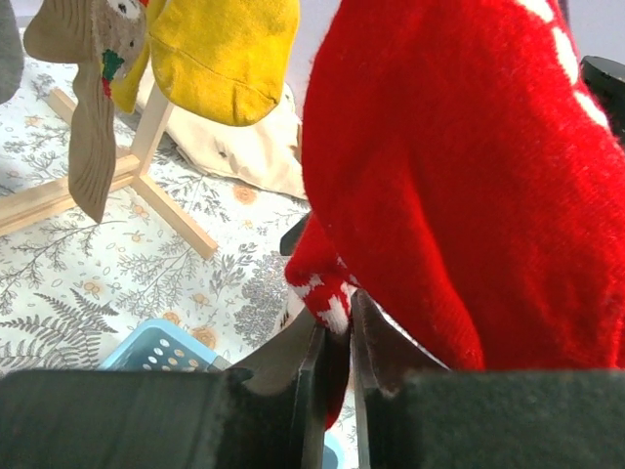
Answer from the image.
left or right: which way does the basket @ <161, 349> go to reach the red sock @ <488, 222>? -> right
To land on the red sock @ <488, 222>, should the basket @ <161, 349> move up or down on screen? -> up
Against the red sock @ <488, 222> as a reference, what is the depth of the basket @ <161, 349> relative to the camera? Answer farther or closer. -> farther
